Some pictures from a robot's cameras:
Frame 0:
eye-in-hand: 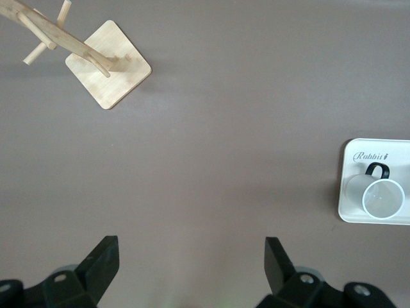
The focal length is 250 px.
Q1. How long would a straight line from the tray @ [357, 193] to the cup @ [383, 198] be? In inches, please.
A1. About 3.6 in.

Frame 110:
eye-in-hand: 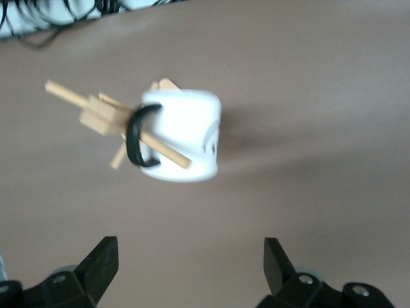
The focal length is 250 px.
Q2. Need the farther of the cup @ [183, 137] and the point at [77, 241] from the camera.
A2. The point at [77, 241].

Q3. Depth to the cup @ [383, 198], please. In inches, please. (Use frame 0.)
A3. About 24.5 in.

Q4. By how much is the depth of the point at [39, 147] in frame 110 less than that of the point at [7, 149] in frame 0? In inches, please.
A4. 3.5 in.

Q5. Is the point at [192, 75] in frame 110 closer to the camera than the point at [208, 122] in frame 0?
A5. Yes.

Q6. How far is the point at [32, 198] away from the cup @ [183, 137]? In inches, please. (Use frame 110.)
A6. About 20.4 in.

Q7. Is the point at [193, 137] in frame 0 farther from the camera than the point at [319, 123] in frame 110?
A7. Yes.

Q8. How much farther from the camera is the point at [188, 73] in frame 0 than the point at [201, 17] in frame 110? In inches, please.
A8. 3.6 in.

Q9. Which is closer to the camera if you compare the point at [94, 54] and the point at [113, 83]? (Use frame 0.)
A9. The point at [94, 54].

